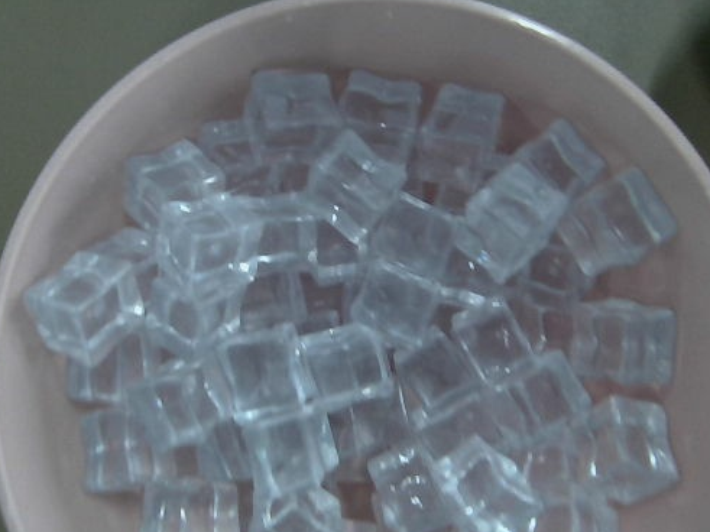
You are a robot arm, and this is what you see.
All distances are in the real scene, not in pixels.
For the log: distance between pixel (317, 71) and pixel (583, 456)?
141 mm
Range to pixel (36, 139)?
273 mm
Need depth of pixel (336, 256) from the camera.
210 mm
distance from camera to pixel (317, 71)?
205 mm
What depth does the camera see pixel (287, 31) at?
184 mm
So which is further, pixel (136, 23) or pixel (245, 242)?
Pixel (136, 23)
